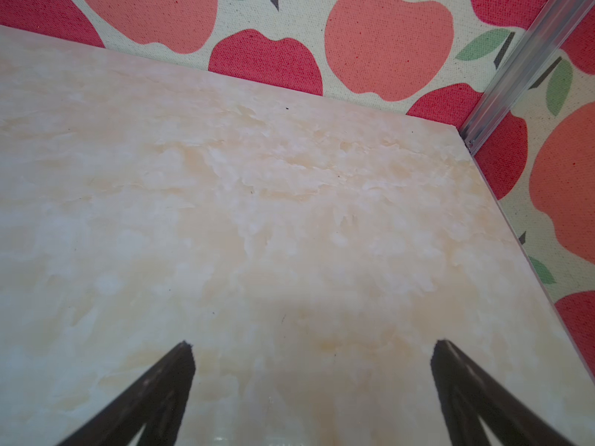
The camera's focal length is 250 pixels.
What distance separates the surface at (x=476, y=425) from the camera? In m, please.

0.078

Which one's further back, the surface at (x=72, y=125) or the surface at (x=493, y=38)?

surface at (x=493, y=38)

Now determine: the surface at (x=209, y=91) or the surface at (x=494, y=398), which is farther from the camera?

surface at (x=209, y=91)

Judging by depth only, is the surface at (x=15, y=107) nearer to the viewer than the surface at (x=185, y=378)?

No.

